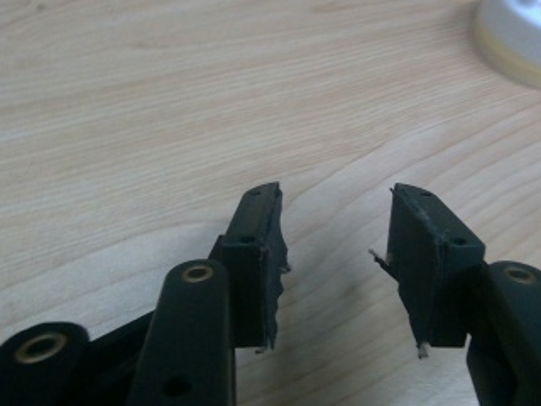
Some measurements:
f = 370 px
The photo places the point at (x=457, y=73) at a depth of 0.16m.
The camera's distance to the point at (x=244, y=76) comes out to 0.16m.
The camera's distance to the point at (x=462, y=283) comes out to 0.07m.
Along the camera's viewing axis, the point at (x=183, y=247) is 0.12m out.
